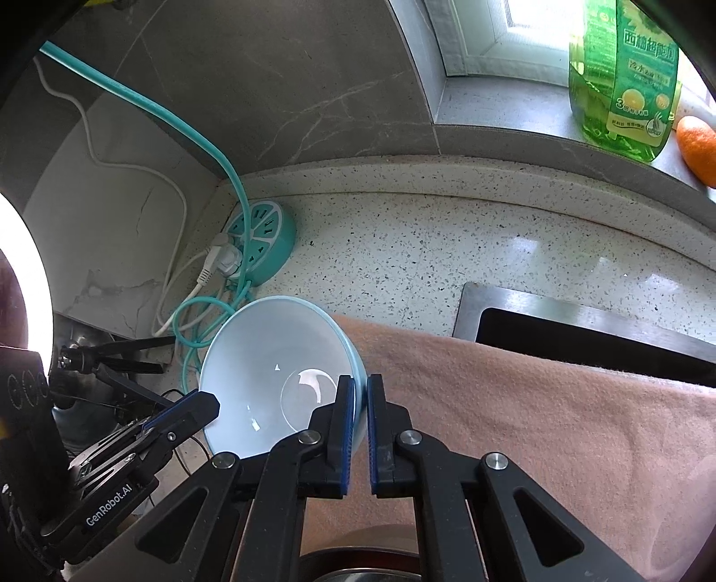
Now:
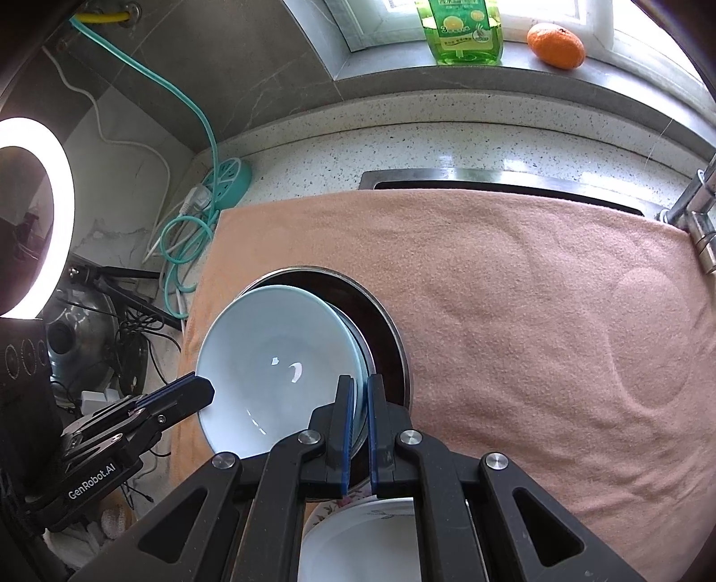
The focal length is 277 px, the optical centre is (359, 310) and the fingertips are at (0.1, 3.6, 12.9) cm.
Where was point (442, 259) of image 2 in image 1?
[558, 470]
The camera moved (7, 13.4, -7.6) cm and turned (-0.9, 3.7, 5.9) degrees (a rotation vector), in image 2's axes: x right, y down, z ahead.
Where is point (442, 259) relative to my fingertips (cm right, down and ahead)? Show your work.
In image 1: (558, 470)
Lens distortion: too large to triangulate
Estimated depth ≈ 21.2 cm
Right of the camera ≈ 6.6 cm
Down from the camera ≈ -4.1 cm
From the fingertips = (right, down, depth) − fingertips = (6.6, -4.1, 21.2) − (0.1, 3.6, 12.9) = (6.5, -7.7, 8.3) cm
If I closed now, would that point be between the fingertips? no
